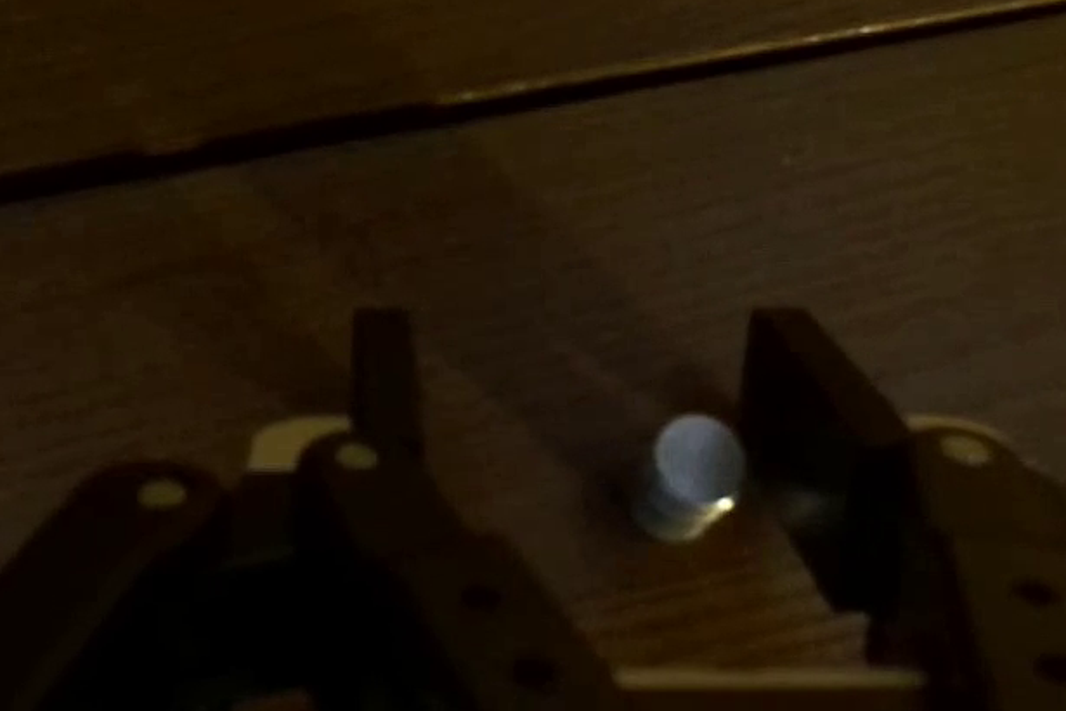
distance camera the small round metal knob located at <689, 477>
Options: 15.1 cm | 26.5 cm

15.1 cm

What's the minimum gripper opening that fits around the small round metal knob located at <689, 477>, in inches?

0.5 in.

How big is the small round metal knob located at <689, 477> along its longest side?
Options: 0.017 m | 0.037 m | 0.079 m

0.017 m

